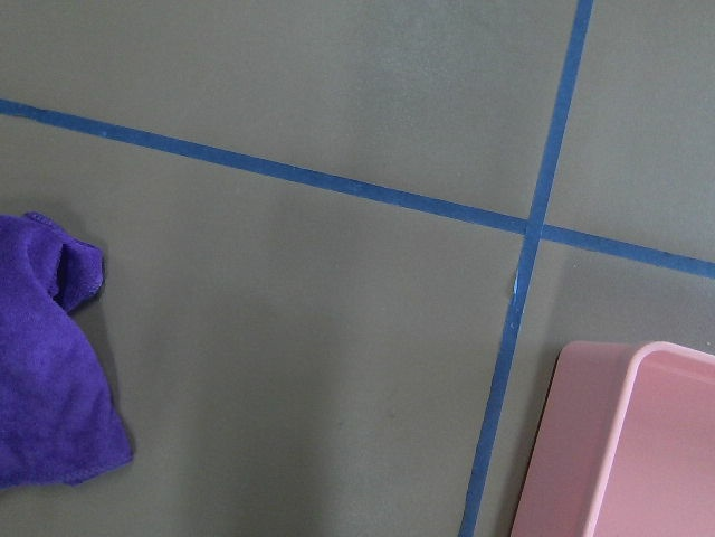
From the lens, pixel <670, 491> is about 12.8 inches away.
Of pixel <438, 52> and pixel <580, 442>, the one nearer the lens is pixel <580, 442>.
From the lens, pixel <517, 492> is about 13.0 inches away.
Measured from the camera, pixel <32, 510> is 13.0 inches away.
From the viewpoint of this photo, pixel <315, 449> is 13.1 inches away.
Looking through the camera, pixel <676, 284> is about 13.1 inches away.
